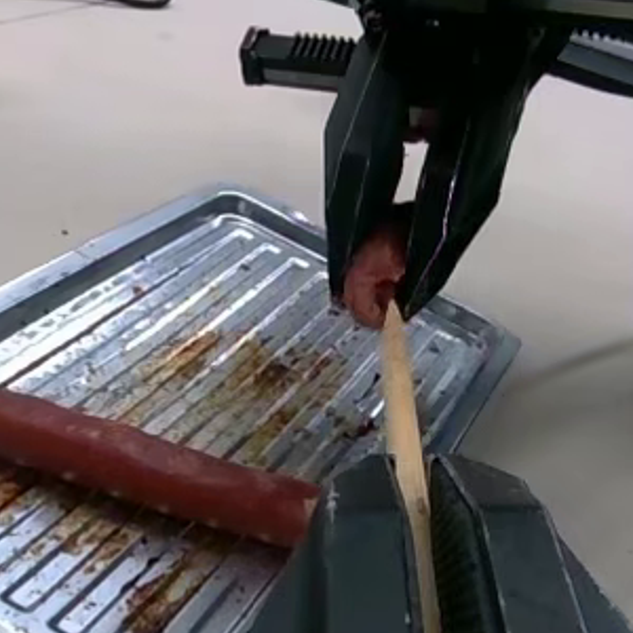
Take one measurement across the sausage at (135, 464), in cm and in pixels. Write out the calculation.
Real size ~ 1.7 cm
Edges: (124, 499), (145, 433)
Apparent size = sqrt((145 - 124)**2 + (499 - 433)**2) = 69 px
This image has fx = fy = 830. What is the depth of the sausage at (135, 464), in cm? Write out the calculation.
Distance from the camera = focal length * real size / apparent size = 830 * 1.7 / 69 = 20.4 cm
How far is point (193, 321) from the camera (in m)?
0.266
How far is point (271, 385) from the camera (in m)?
0.249
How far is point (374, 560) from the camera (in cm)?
7.0
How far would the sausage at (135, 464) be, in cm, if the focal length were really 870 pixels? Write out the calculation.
Distance from the camera = focal length * real size / apparent size = 870 * 1.7 / 69 = 21.4 cm
